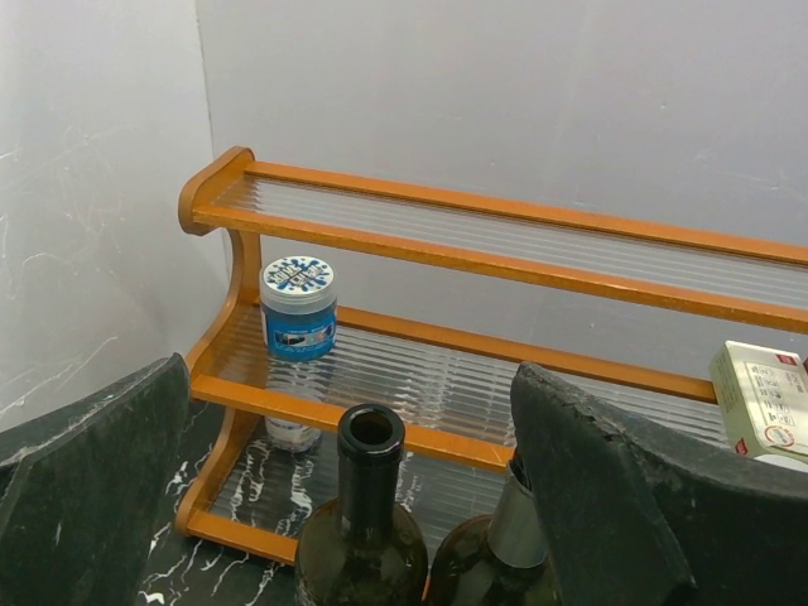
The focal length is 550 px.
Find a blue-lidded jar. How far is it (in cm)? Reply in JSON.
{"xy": [298, 296], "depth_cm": 43.2}
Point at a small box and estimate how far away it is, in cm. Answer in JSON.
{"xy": [774, 415], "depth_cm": 38.6}
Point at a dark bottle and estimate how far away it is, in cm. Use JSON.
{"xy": [361, 552], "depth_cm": 27.1}
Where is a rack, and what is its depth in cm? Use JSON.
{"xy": [428, 369], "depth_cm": 47.2}
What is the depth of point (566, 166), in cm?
54.4
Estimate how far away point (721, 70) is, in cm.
46.7
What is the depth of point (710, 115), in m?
0.486
